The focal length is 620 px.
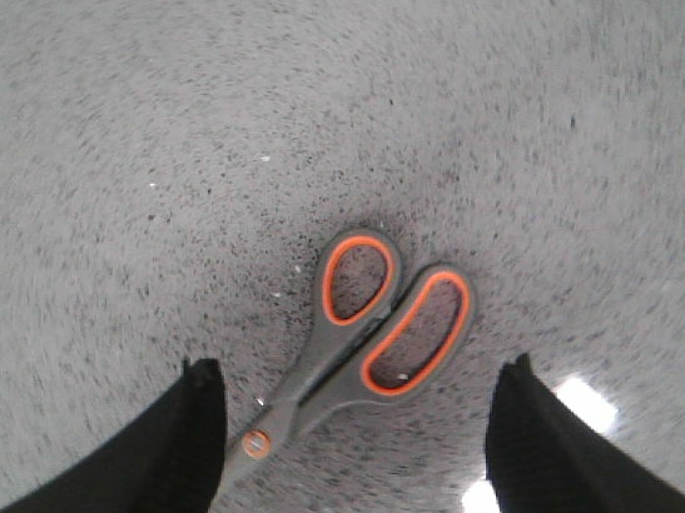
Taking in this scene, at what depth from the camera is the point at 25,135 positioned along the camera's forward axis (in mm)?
331

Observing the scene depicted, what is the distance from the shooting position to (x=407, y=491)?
0.278 metres

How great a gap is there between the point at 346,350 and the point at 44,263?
6.24 inches

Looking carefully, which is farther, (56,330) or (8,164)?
(8,164)

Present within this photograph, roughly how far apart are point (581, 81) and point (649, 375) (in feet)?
0.477

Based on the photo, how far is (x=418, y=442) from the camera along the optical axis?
11.09 inches

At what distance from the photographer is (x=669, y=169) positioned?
0.293 metres

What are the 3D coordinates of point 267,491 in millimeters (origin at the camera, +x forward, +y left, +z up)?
(285, 34, -105)

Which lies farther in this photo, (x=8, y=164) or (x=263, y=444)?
(x=8, y=164)

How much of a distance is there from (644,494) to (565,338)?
218 millimetres

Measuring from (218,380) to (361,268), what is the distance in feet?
0.651

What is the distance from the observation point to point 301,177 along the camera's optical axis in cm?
31.2

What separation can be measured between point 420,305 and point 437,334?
16 mm

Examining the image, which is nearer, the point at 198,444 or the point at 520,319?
the point at 198,444

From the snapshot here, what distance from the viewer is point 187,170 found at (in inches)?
12.53

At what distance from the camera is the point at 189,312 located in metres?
0.304

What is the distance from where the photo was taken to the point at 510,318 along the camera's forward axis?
0.288m

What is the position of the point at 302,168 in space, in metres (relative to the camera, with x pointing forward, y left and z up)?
(0.312, 0.020, 0.045)

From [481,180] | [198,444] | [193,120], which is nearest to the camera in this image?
[198,444]

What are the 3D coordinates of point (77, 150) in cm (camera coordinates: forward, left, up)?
(32.6, 13.8, 5.5)

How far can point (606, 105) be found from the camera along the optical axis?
0.303 metres

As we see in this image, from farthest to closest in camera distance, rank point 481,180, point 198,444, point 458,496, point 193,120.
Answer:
point 193,120, point 481,180, point 458,496, point 198,444

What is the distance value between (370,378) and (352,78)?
15.3 centimetres
